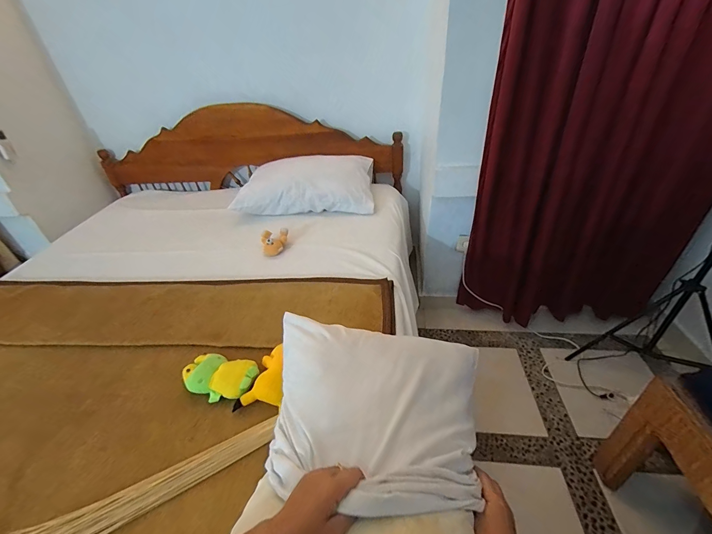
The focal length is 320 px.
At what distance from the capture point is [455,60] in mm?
1055

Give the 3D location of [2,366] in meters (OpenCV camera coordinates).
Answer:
(-1.062, 0.300, 0.960)

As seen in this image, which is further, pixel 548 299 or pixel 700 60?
pixel 548 299

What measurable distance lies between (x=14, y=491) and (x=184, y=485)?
397 millimetres

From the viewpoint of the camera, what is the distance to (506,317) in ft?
5.068

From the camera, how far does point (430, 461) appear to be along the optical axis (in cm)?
46.3

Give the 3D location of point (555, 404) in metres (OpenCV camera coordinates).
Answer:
(0.782, 0.540, 1.249)

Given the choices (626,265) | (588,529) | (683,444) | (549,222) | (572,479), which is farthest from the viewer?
(626,265)

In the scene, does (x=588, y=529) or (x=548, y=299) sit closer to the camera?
(x=588, y=529)

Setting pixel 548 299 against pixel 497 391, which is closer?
pixel 497 391

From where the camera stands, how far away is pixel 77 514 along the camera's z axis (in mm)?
570

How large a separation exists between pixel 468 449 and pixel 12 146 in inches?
92.93

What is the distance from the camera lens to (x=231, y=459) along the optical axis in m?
0.636

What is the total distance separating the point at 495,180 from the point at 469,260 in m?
0.415

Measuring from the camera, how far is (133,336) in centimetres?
97.7

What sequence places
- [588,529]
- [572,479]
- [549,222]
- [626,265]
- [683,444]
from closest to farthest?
[683,444] < [588,529] < [572,479] < [549,222] < [626,265]

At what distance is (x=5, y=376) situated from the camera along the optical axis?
935 millimetres

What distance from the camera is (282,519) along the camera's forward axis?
39.6 centimetres

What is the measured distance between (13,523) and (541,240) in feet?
5.412

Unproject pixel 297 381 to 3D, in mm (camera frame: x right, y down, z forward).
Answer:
(-112, 219, 612)

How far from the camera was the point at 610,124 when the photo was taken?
3.551 ft

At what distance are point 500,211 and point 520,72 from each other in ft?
1.596

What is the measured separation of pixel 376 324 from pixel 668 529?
1.159 meters
